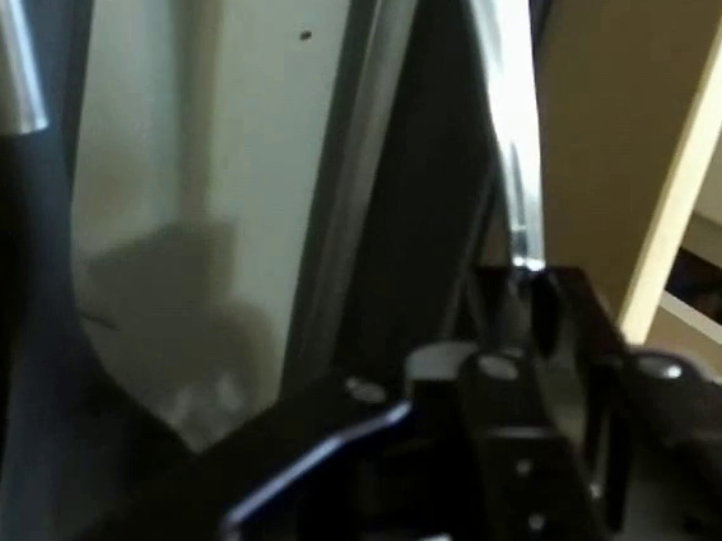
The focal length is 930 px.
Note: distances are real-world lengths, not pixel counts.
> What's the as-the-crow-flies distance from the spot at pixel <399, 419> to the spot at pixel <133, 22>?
14.5 cm
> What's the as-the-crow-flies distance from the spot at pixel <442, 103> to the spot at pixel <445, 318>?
6.1 cm
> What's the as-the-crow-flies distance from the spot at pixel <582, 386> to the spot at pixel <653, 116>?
9.9 cm
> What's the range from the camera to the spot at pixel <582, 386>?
13.9 cm
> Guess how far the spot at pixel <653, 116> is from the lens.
21.5 cm
